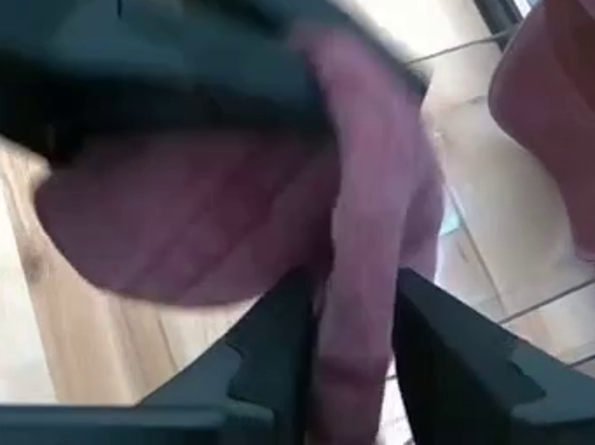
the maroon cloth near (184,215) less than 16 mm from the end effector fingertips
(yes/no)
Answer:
No
